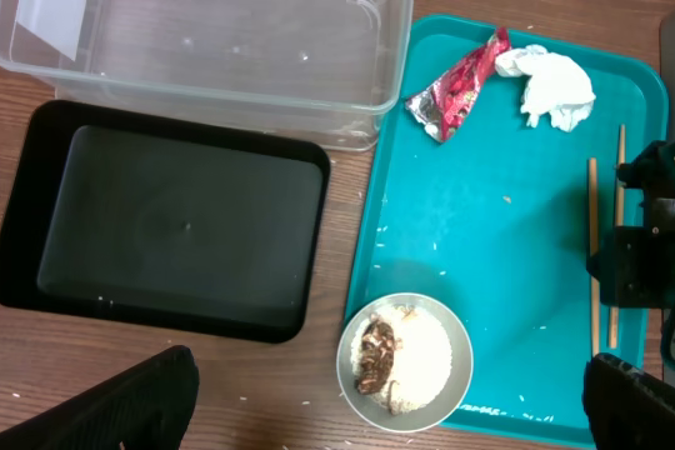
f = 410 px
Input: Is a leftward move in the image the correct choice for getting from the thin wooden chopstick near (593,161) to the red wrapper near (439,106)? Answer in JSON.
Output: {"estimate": "yes"}
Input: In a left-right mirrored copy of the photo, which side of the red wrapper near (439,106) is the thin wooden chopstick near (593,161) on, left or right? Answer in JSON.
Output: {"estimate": "left"}
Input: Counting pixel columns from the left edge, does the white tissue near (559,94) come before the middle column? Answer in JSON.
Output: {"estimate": "no"}
